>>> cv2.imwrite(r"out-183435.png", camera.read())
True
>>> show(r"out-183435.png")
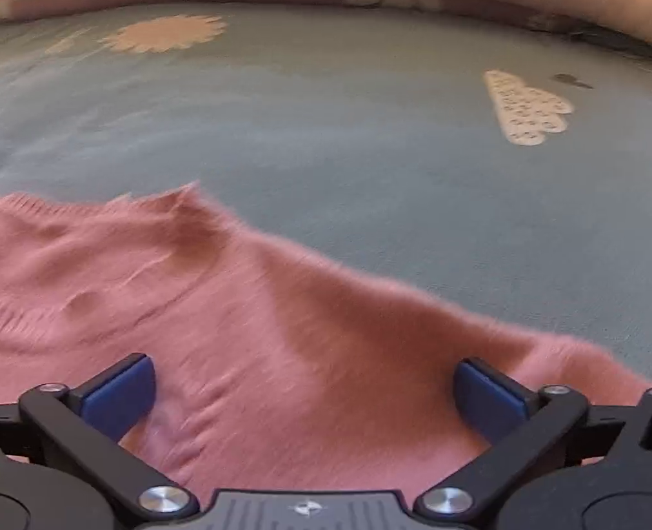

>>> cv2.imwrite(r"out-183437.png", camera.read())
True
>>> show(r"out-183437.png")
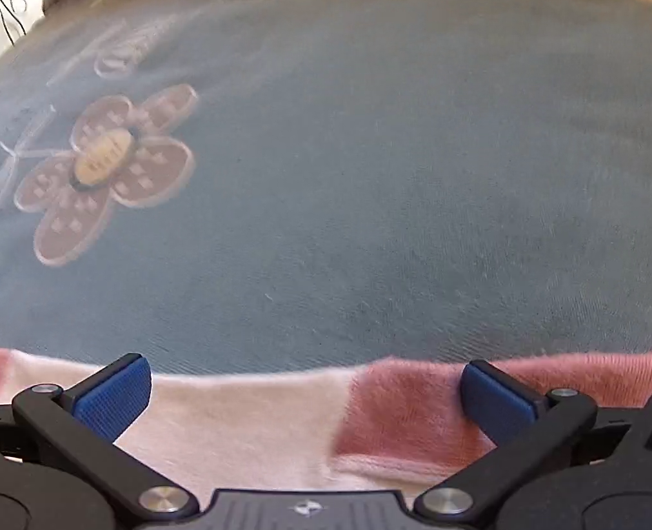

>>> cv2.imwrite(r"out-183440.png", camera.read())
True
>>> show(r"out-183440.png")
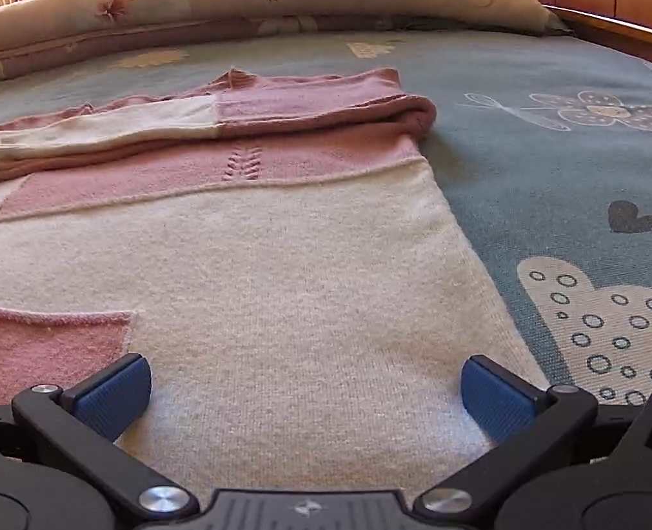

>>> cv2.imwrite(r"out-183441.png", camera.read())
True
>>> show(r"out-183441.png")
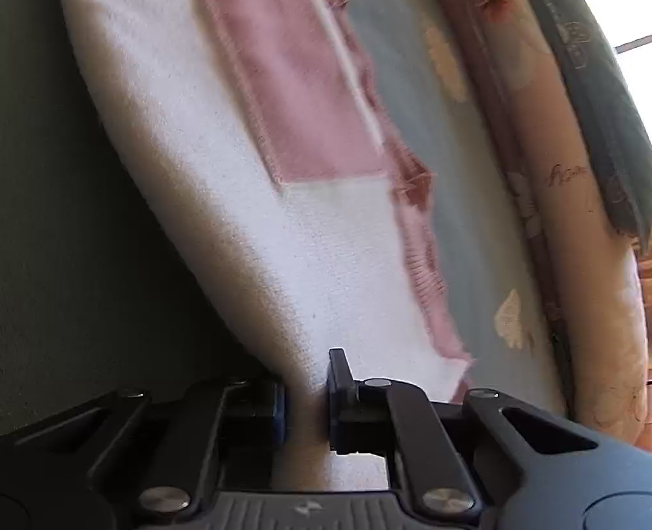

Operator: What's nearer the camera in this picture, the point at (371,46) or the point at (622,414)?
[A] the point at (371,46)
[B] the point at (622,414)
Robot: A
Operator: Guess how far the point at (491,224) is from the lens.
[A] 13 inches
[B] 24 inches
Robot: B
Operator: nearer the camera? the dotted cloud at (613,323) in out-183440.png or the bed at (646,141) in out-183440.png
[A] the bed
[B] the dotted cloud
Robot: B
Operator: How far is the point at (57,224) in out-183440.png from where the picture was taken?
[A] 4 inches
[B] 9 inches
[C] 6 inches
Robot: B
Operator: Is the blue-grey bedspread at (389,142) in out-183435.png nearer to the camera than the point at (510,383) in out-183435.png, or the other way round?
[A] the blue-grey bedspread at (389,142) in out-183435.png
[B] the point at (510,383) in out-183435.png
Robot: B
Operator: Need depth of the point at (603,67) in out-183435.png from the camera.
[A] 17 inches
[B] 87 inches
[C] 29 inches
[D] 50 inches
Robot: A
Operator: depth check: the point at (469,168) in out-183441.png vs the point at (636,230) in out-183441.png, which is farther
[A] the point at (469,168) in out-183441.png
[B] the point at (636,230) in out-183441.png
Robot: B
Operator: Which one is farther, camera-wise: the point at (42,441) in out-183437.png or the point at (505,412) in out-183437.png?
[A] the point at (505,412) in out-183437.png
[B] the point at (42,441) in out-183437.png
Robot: A
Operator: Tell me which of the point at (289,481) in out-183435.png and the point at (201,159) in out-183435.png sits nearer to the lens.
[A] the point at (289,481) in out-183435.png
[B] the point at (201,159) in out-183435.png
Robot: A
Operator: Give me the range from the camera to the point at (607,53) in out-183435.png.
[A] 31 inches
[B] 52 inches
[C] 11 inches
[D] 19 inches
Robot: D
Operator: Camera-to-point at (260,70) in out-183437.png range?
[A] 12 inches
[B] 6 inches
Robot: A
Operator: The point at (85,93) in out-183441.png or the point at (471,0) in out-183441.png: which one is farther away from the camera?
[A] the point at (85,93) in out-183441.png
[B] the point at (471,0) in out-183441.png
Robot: B
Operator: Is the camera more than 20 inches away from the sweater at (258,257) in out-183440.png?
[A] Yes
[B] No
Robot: B
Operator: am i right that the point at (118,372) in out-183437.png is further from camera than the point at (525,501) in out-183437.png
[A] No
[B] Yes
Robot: B
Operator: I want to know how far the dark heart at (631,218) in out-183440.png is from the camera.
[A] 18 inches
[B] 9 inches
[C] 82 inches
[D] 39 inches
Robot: B
